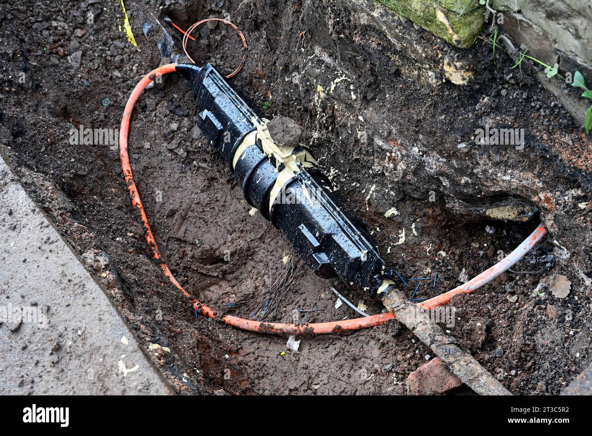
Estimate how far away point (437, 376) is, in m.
2.740
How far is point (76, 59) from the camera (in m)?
3.963
